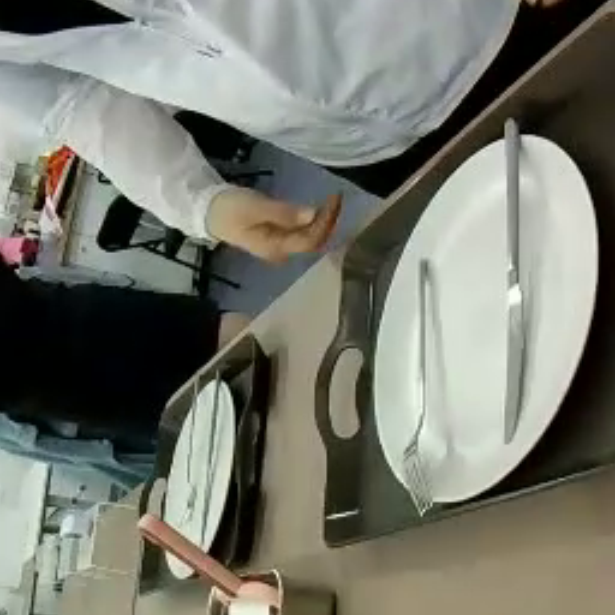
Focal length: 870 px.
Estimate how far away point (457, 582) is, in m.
0.570
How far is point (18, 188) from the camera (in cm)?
475.2
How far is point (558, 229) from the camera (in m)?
0.533
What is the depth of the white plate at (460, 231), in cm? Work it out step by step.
Physical size ≈ 24.7 cm
Edges: (432, 481), (546, 139)
Apparent size = √((546 - 432)² + (481 - 139)²) = 360 px
Distance = focal length × physical size / apparent size = 870 × 24.7 / 360 = 59.7 cm
